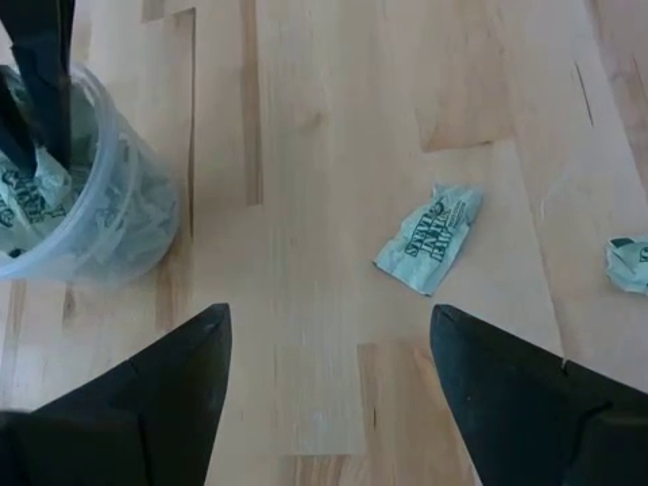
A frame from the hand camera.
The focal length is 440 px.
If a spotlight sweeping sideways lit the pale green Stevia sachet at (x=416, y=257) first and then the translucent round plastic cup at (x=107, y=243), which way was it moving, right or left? left
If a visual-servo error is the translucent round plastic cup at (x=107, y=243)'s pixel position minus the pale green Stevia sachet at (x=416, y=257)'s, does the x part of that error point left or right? left
